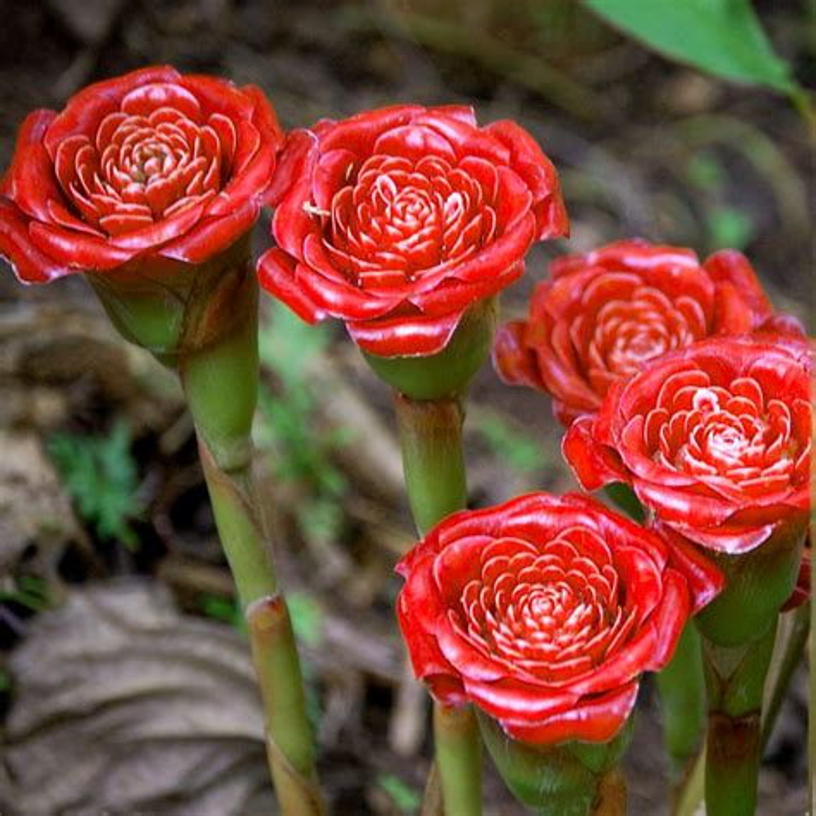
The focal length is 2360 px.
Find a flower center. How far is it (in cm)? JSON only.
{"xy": [147, 162], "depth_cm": 63.6}
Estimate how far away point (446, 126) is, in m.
0.643
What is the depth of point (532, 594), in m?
0.598
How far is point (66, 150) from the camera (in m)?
0.647
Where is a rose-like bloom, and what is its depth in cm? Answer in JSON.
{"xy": [546, 612], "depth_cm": 59.2}
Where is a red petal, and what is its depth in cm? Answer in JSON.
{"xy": [581, 720], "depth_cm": 57.8}
